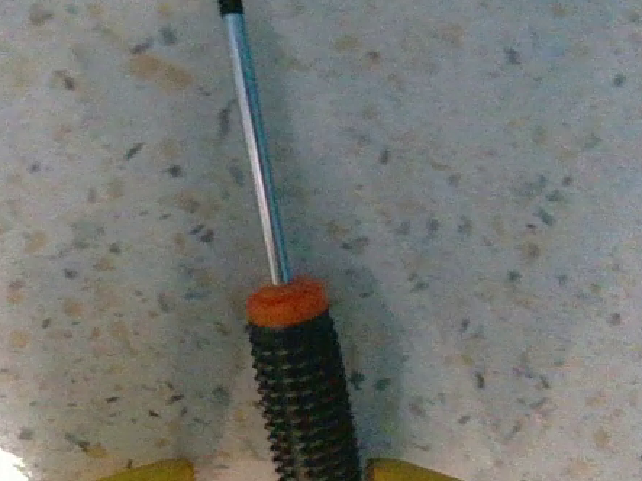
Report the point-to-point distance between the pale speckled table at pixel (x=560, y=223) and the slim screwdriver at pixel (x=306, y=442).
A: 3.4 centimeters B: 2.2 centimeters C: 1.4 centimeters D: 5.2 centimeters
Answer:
D
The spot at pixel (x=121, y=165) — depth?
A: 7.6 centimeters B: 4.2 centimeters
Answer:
A
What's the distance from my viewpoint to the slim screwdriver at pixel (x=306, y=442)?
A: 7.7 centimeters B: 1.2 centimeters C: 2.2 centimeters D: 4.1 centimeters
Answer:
A
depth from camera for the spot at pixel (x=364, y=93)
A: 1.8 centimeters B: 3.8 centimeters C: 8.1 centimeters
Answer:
C
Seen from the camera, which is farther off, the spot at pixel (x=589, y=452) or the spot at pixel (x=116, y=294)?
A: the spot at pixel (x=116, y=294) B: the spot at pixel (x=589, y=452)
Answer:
B
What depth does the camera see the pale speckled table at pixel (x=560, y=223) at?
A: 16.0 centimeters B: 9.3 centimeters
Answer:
B
